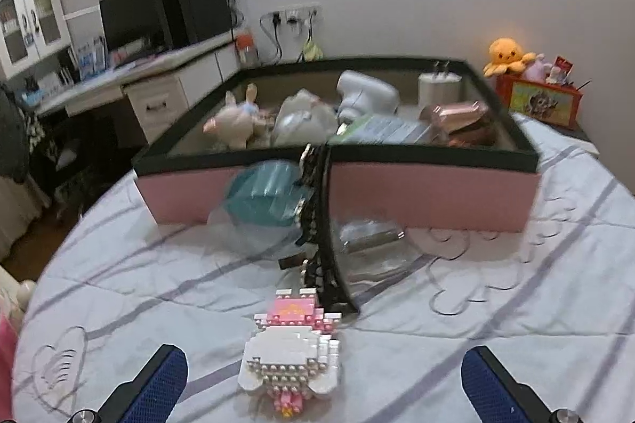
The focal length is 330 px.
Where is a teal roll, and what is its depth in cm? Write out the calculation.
Pixel: (260, 194)
Edge pixels: (265, 226), (269, 161)
Size in the image = sqrt((269 - 265)**2 + (226 - 161)**2) = 65 px
True size ~ 3.9 cm
Depth = focal length * true size / size in the image = 330 * 3.9 / 65 = 19.8 cm
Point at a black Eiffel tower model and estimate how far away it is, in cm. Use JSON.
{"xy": [322, 232], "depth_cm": 16.9}
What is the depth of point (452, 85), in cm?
27.1
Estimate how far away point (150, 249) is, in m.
0.22
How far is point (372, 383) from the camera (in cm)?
14.0
